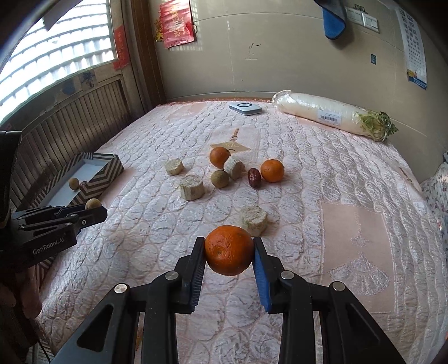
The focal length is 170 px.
width of the brown fruit at (220, 178): 1 in
camera range to the brown fruit at (220, 178): 9 in
which farther the red date at (254, 178) or the wrapped white radish at (330, 115): the wrapped white radish
